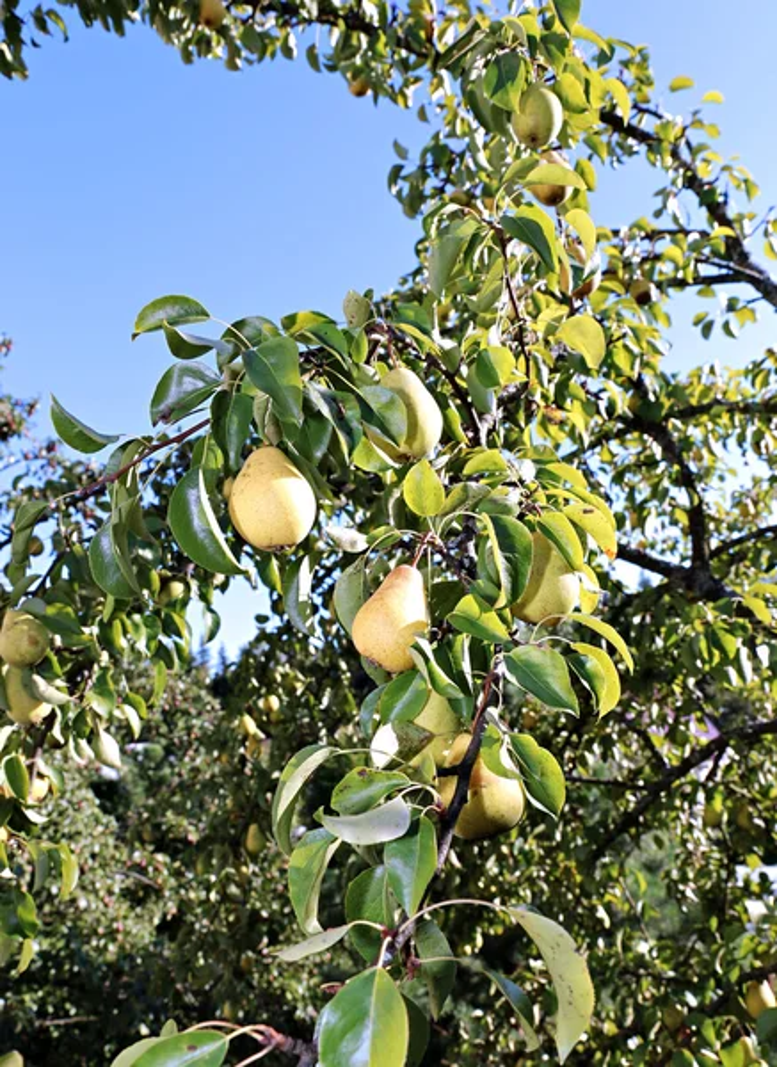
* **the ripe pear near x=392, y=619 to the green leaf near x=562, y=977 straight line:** 11.0 inches
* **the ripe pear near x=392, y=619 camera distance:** 35.1 inches
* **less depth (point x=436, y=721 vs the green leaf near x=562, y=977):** The green leaf near x=562, y=977
